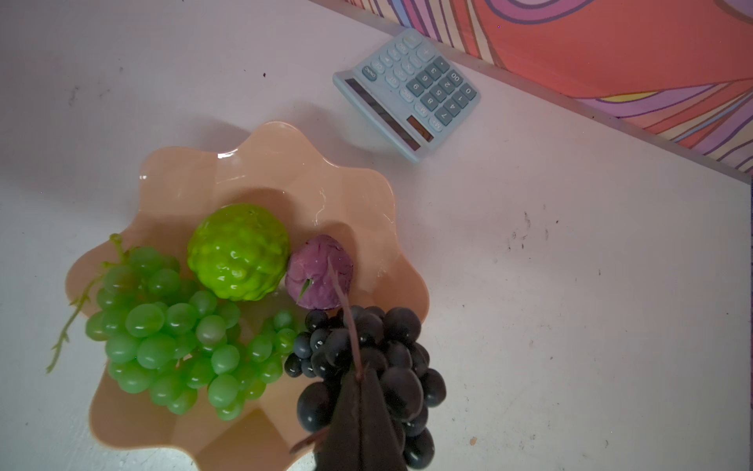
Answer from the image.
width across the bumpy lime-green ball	7.1cm
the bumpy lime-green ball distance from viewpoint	18.8cm
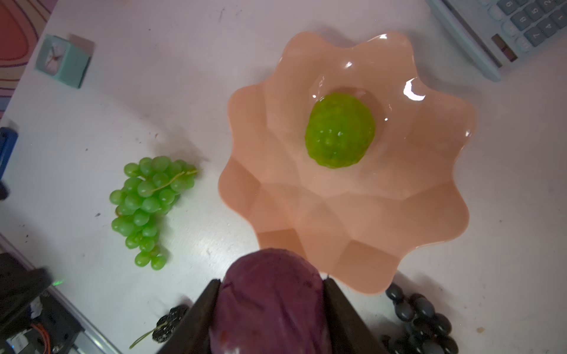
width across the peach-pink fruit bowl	23.4cm
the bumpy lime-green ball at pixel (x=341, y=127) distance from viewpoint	19.0cm
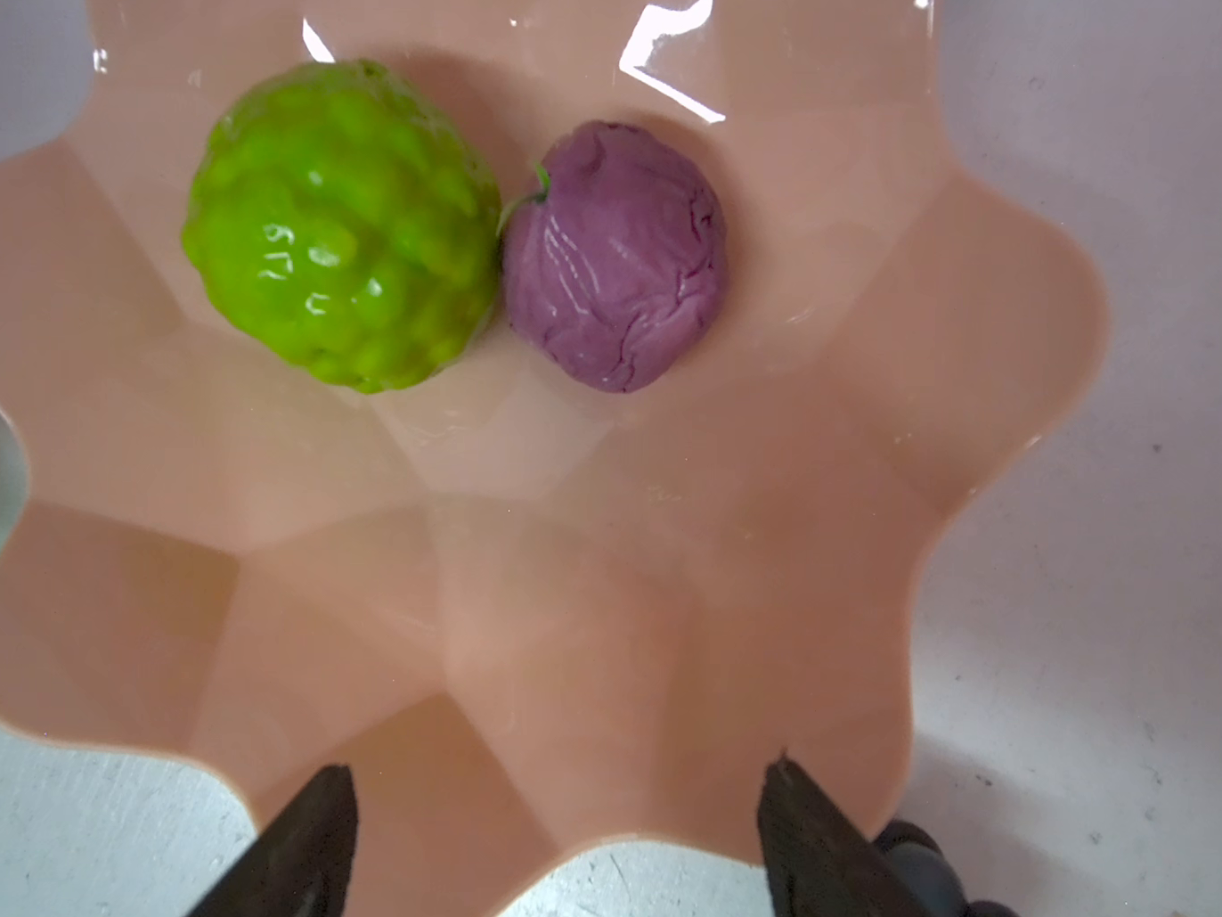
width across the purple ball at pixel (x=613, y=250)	4.8cm
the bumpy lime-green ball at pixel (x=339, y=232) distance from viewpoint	12.2cm
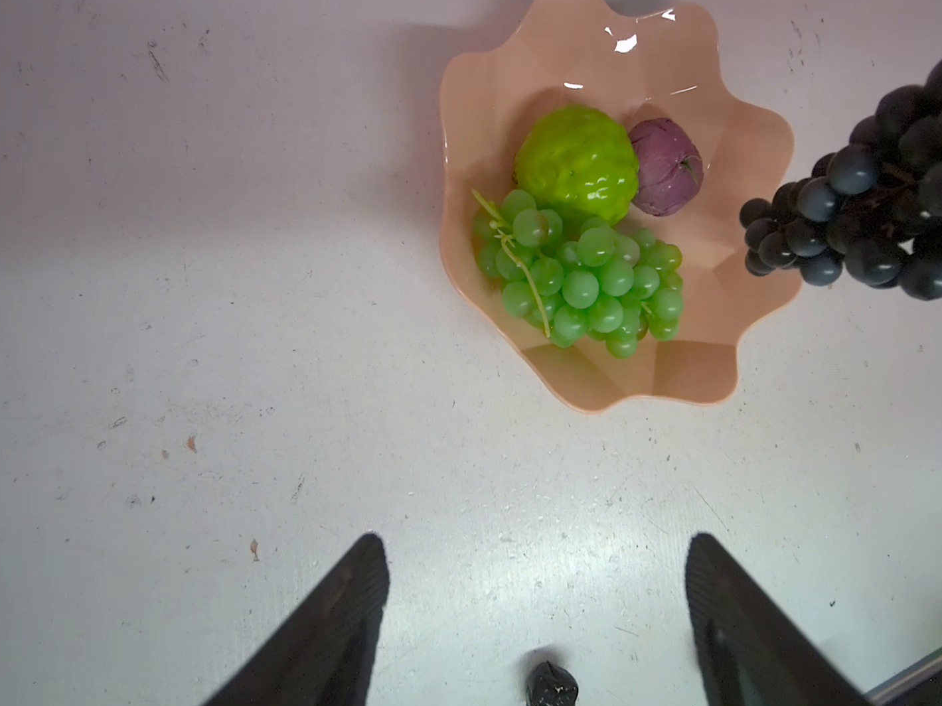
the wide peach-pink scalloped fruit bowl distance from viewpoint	31.0cm
